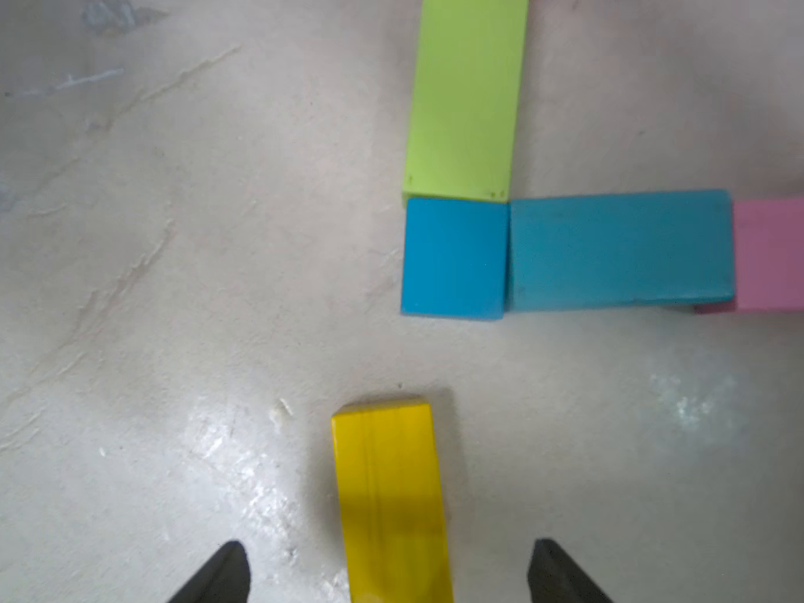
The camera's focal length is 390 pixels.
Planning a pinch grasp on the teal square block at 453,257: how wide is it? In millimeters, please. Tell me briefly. Looks like 29mm.
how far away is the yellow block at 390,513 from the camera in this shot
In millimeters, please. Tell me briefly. About 113mm.
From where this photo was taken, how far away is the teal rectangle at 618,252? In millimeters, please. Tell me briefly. Roughly 110mm from the viewpoint.
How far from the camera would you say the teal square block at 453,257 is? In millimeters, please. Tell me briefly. Somewhere near 111mm.
